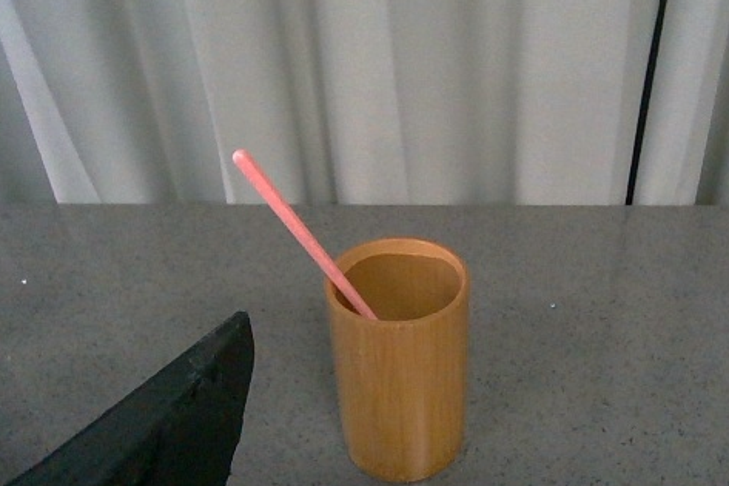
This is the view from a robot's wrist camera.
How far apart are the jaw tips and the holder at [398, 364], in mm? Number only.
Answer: 236
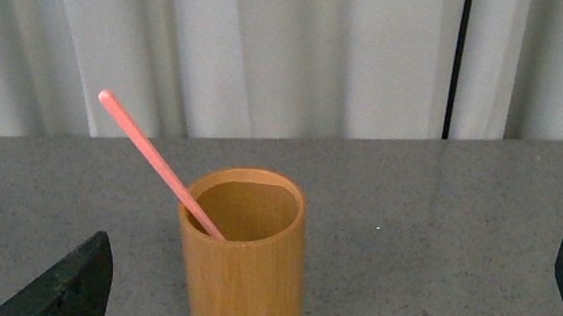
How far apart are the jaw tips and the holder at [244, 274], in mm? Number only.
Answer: 232
